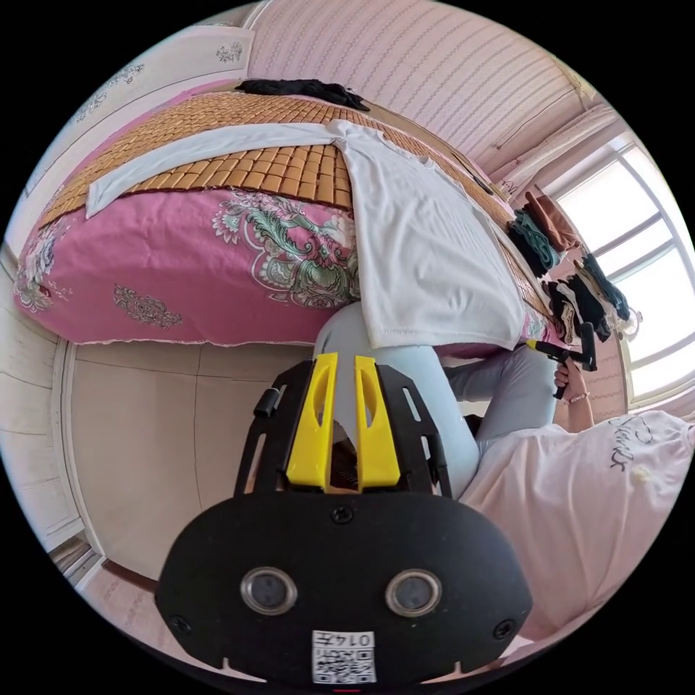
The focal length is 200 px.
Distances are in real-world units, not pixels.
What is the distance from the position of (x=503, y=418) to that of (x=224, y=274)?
66.6 centimetres

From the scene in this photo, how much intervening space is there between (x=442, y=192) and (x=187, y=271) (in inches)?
23.19

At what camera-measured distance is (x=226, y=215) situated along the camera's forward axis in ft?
0.564

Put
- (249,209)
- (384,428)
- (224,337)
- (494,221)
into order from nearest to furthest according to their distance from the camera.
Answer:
(384,428) < (249,209) < (224,337) < (494,221)

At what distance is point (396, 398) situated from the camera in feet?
0.295

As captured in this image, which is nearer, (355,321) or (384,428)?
(384,428)

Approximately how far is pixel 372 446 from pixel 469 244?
0.463 m

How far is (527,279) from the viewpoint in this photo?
52.5cm

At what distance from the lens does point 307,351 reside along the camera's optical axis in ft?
2.365

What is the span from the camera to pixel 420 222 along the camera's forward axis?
295mm

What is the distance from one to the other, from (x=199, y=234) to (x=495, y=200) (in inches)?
57.23

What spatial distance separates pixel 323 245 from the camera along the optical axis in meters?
0.216

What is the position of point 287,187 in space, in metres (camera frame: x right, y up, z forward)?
(-0.083, 0.217, 0.206)

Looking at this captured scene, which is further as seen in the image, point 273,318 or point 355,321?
point 273,318

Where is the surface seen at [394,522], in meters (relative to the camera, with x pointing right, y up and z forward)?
(0.012, -0.045, 0.043)

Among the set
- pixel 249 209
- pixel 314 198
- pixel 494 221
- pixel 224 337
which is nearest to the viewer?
pixel 249 209

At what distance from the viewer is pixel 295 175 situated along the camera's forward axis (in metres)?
0.218

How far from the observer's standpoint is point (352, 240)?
0.231m

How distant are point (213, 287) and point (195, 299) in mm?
50

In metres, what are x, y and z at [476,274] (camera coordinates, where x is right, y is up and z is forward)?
(0.240, 0.152, 0.329)

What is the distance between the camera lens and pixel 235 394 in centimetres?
58.5

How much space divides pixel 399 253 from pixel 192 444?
733mm

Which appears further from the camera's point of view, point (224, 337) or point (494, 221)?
point (494, 221)
